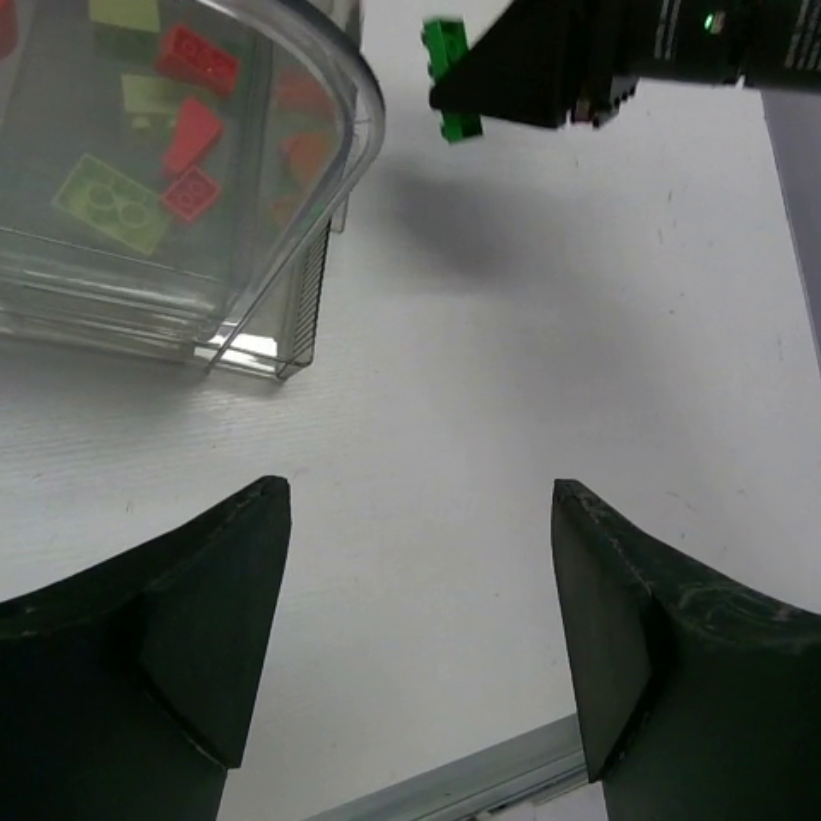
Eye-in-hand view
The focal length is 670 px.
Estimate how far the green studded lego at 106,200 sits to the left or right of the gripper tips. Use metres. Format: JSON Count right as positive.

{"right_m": -0.142}

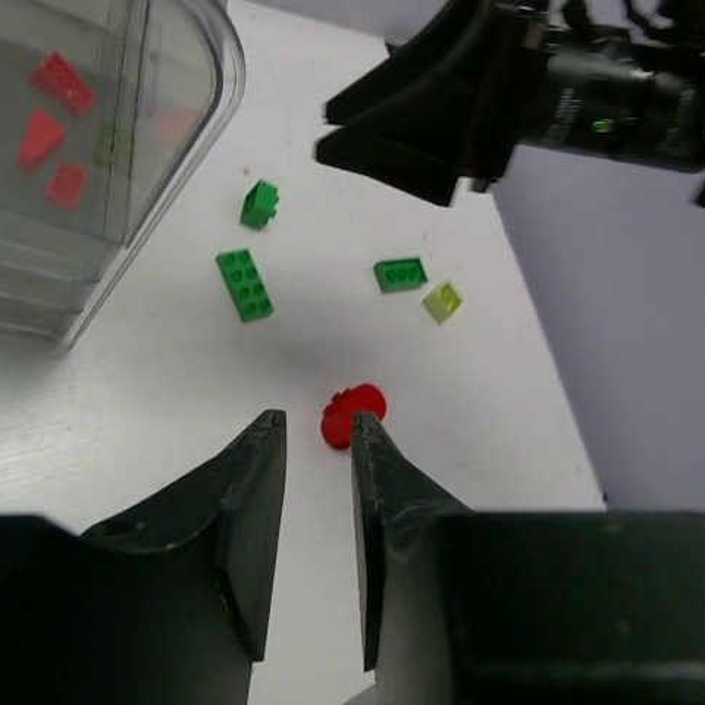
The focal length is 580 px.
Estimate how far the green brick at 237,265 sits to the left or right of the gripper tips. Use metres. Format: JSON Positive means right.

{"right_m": -0.088}

